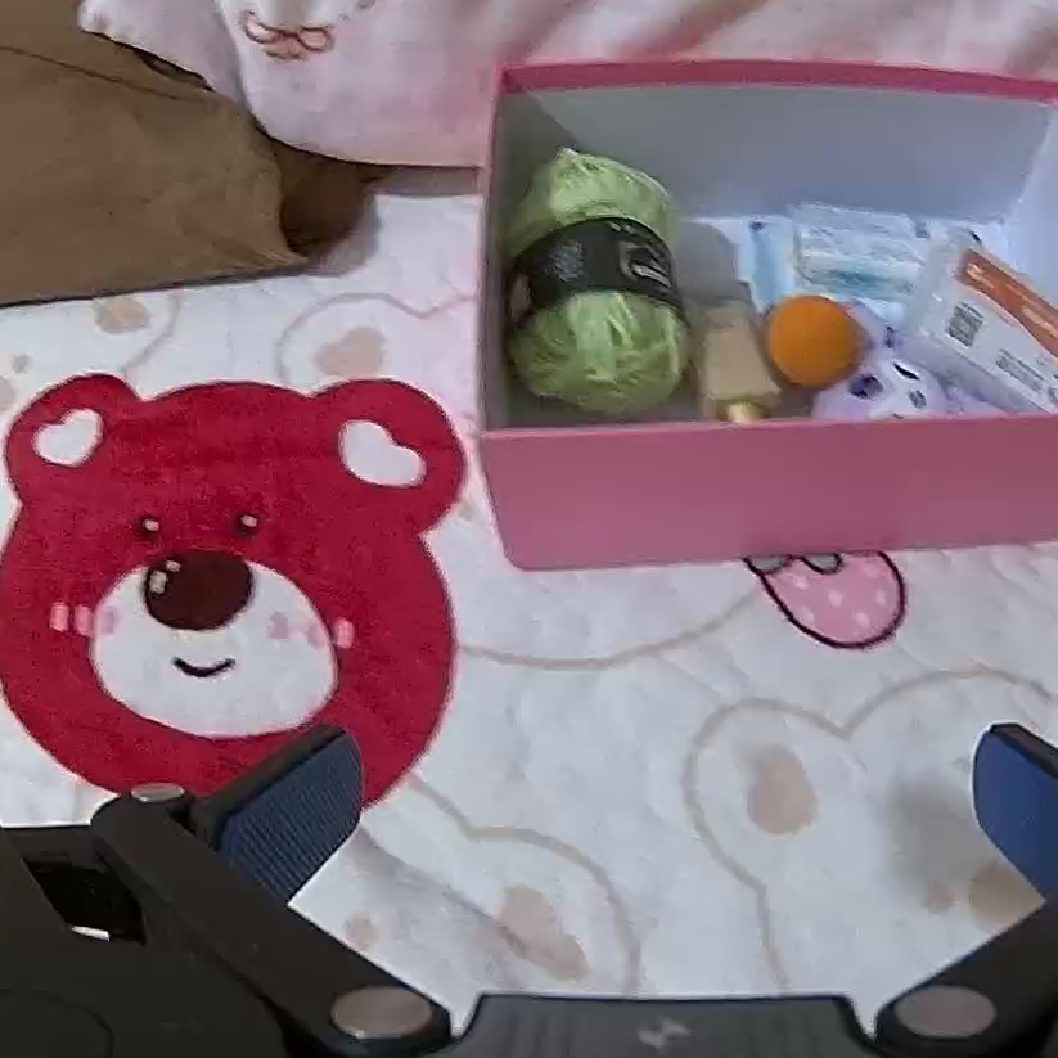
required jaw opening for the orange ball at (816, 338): 4 centimeters.
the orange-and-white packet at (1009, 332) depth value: 41 centimeters.
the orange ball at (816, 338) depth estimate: 41 centimeters.
